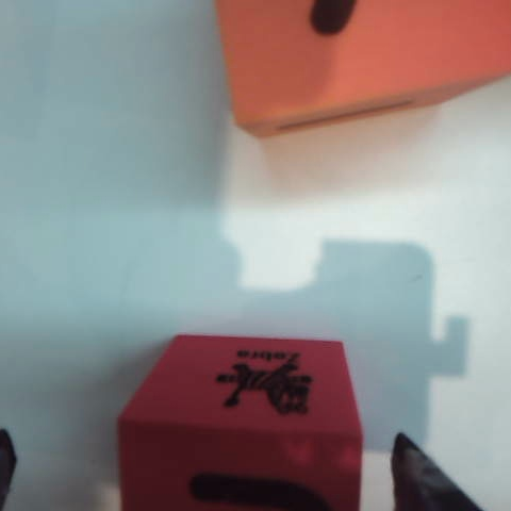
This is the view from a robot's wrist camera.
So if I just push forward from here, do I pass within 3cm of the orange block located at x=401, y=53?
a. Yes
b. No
b

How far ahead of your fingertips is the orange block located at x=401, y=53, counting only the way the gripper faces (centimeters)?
2.3cm.

